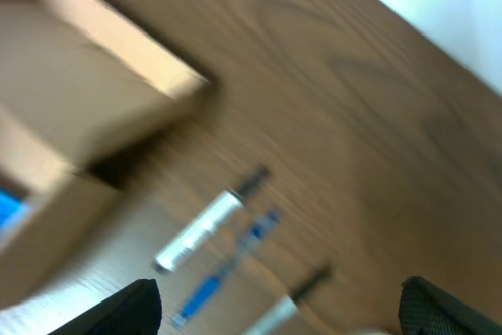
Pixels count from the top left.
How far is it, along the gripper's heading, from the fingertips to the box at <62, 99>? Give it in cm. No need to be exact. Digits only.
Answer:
19
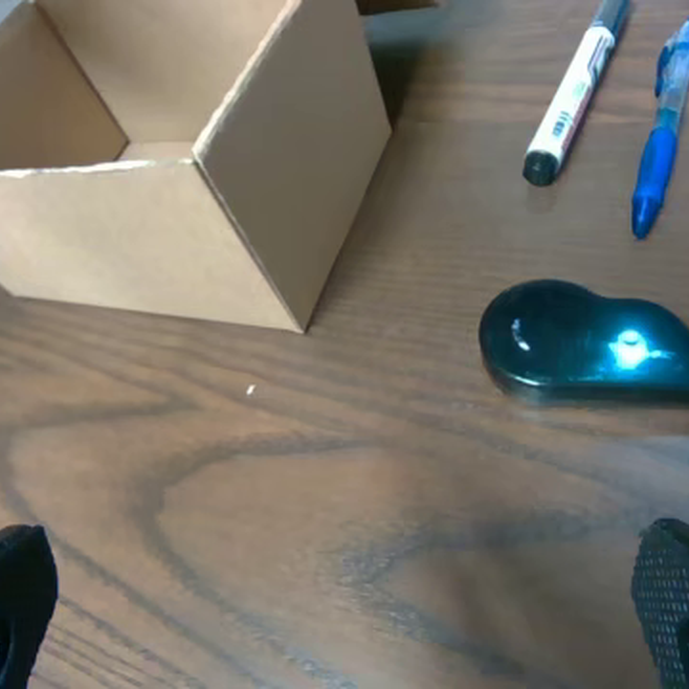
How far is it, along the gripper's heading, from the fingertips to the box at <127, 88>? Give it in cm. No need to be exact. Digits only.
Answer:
33
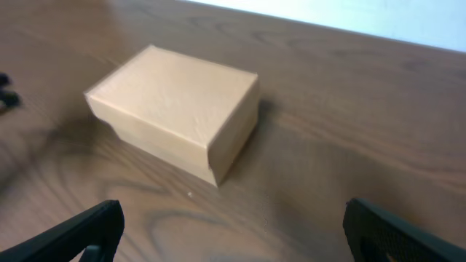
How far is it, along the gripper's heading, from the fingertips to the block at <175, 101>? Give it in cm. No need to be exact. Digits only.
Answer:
21
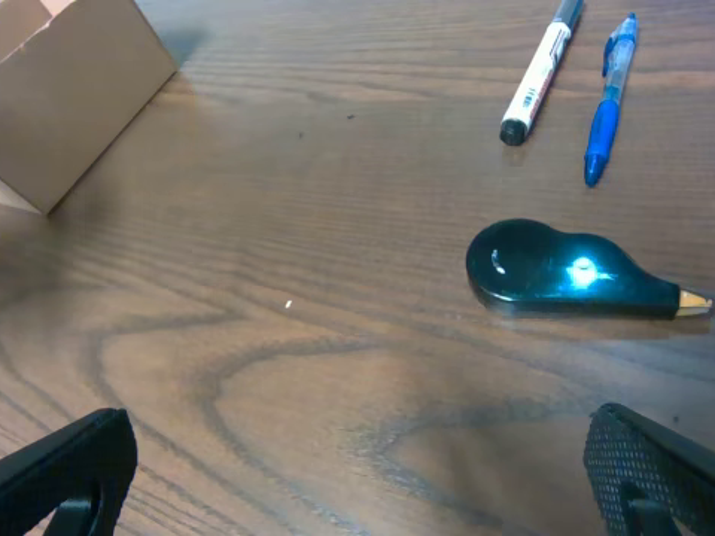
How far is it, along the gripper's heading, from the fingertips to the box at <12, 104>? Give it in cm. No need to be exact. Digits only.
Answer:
29
